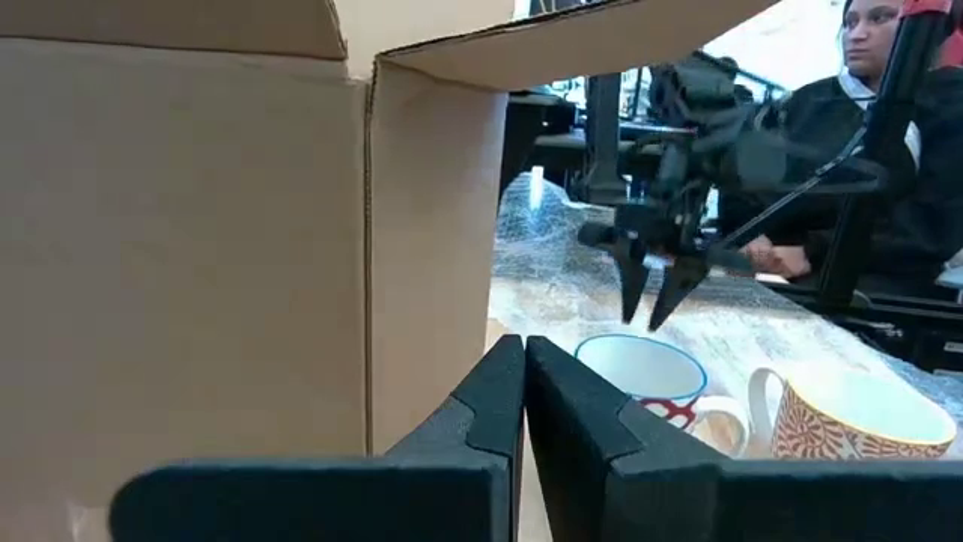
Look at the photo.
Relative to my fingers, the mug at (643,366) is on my right.
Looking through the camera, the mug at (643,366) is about 342 millimetres away.
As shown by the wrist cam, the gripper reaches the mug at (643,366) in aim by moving down.
